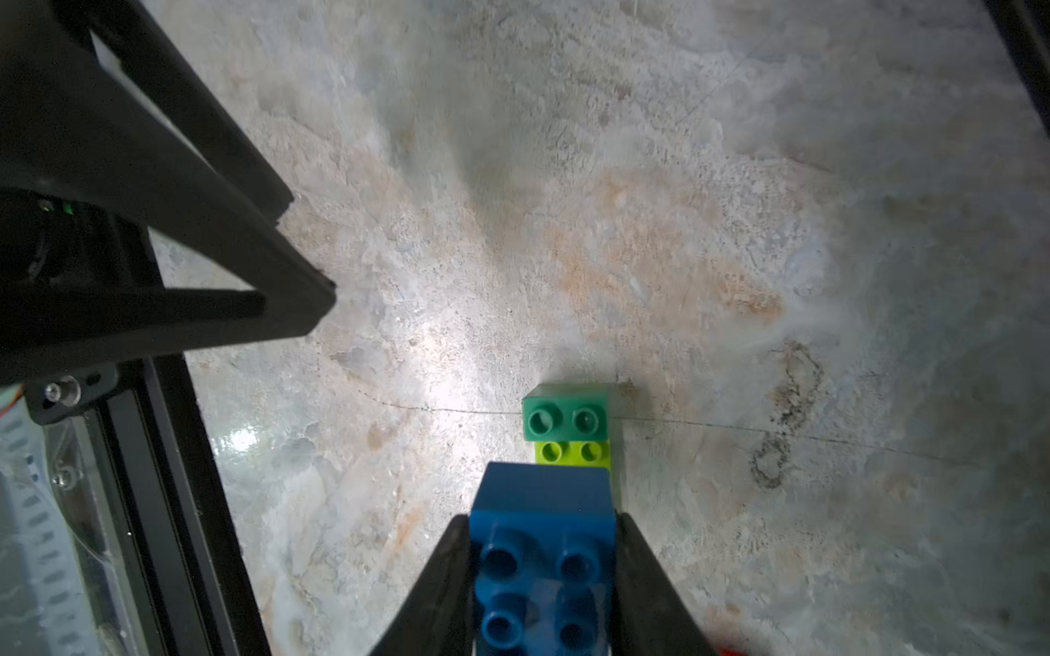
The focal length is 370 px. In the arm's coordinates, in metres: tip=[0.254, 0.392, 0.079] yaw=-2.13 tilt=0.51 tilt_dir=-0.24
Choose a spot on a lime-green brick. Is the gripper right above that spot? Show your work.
Lime-green brick: at (574, 453)
Going straight down, the gripper lands at: (535, 534)
Gap right in the picture ≈ 0.006 m
Gap up in the picture ≈ 0.003 m
Picture right, in the arm's axes = (cos(yaw), sin(yaw)) = (cos(-2.13), sin(-2.13)) = (-0.531, -0.848)
Picture up, in the arm's axes = (-sin(yaw), cos(yaw)) = (0.848, -0.531)
Move = gap right · picture right + gap up · picture up = 0.006 · (-0.531, -0.848) + 0.003 · (0.848, -0.531) = (-0.001, -0.007) m
Goal = tip + move = (0.254, 0.392) + (-0.001, -0.007) = (0.253, 0.385) m
Length of the move = √((-0.001)² + (-0.007)²) = 0.007 m
Lined up (within 0.02 m)? 0.007 < 0.02, so yes
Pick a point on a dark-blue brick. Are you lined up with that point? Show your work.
Dark-blue brick: at (540, 545)
Going straight down, the gripper lands at: (535, 534)
Gap right in the picture ≈ 0.003 m
Gap up in the picture ≈ 0.003 m
Picture right, in the arm's axes = (cos(yaw), sin(yaw)) = (cos(-2.13), sin(-2.13)) = (-0.531, -0.848)
Picture up, in the arm's axes = (-sin(yaw), cos(yaw)) = (0.848, -0.531)
Move = gap right · picture right + gap up · picture up = 0.003 · (-0.531, -0.848) + 0.003 · (0.848, -0.531) = (0.001, -0.004) m
Goal = tip + move = (0.254, 0.392) + (0.001, -0.004) = (0.255, 0.388) m
Length of the move = √(0.001² + (-0.004)²) = 0.004 m
Lined up (within 0.02 m)? 0.004 < 0.02, so yes
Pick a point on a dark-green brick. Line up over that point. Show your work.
Dark-green brick: at (565, 417)
Going straight down, the gripper lands at: (535, 534)
Gap right in the picture ≈ 0.002 m
Gap up in the picture ≈ 0.017 m
Picture right, in the arm's axes = (cos(yaw), sin(yaw)) = (cos(-2.13), sin(-2.13)) = (-0.531, -0.848)
Picture up, in the arm's axes = (-sin(yaw), cos(yaw)) = (0.848, -0.531)
Move = gap right · picture right + gap up · picture up = 0.002 · (-0.531, -0.848) + 0.017 · (0.848, -0.531) = (0.013, -0.011) m
Goal = tip + move = (0.254, 0.392) + (0.013, -0.011) = (0.267, 0.381) m
Length of the move = √(0.013² + (-0.011)²) = 0.017 m
Lined up to begin with (within 0.02 m)? 0.017 < 0.02, so yes
